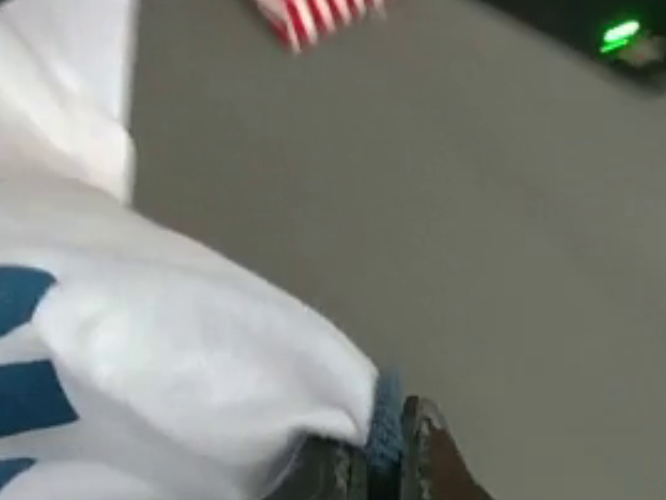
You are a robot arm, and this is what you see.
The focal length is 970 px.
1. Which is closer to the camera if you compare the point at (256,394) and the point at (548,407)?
point at (256,394)
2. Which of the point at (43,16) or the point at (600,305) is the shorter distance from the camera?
point at (43,16)
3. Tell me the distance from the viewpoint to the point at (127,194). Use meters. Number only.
0.34
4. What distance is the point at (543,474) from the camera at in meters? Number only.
0.36
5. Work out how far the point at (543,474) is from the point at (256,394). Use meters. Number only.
0.25
